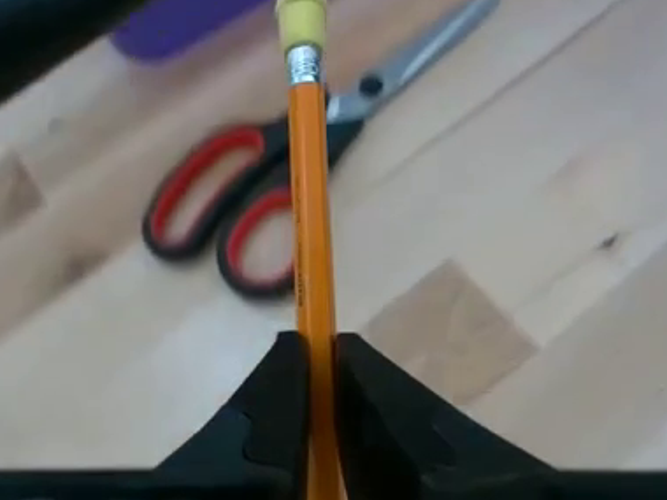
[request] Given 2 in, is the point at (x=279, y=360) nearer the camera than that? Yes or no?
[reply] no
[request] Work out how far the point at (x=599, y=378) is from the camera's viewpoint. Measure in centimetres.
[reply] about 20.7 cm
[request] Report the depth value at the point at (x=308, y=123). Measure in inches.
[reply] about 4.3 in
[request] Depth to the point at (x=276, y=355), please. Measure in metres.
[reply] about 0.093 m
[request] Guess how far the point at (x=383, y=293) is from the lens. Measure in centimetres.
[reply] about 22.3 cm
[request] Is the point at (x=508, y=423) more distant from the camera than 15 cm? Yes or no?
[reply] yes
